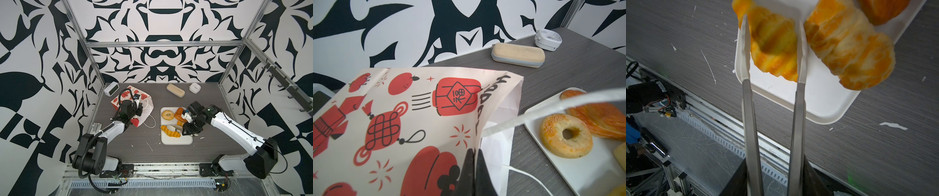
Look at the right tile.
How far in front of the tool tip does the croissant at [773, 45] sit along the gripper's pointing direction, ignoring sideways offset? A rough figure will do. 4 in.
